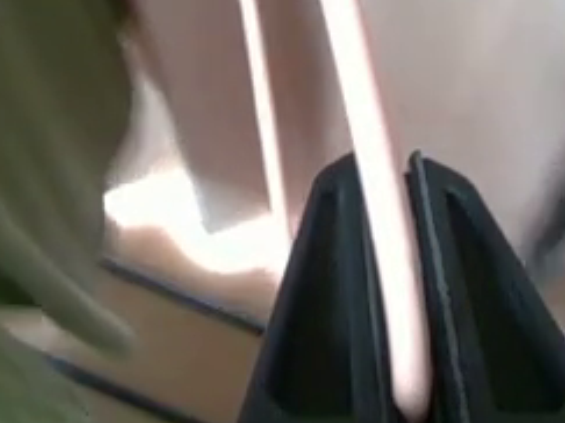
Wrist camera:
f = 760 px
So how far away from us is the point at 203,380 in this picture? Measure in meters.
1.073
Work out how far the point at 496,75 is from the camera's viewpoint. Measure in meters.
0.647
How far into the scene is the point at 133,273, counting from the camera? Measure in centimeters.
112.7
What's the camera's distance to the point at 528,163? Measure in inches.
29.6
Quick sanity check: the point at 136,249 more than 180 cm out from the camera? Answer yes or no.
No.
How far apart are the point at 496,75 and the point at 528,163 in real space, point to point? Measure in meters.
0.141
